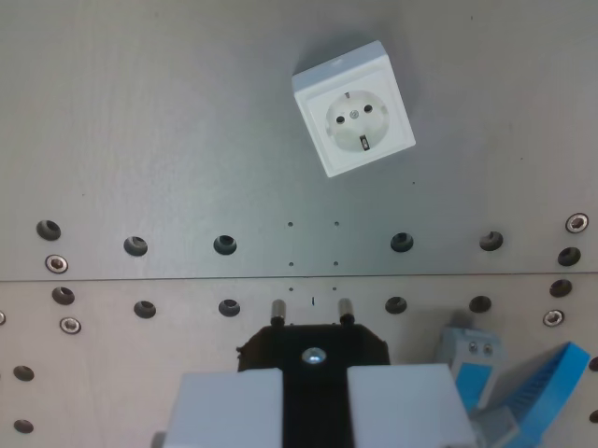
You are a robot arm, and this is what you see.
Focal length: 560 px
Width across the white socket at x=348, y=97, please. [millimetres] No need to be exact. Digits only. 59
If I'm looking through this camera, how far away is the white socket at x=348, y=97? [millimetres] No need to be exact. Digits only. 347
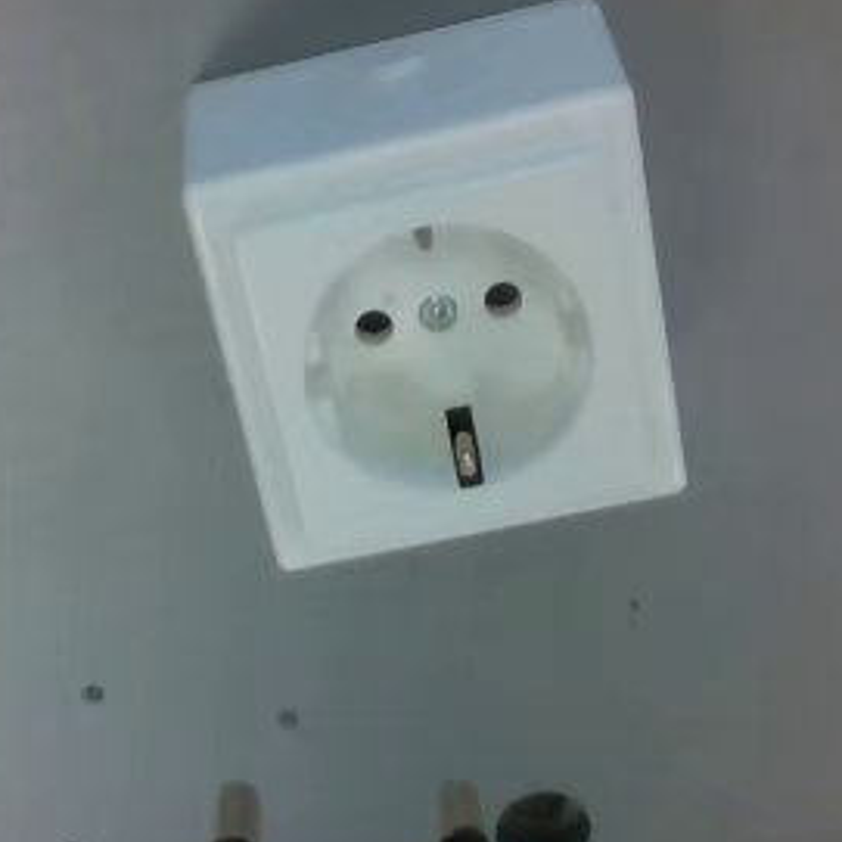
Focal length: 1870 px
If I'm looking through this camera, how far away is the white socket at x=417, y=212? [millimetres] No need to be exact. Digits only. 246
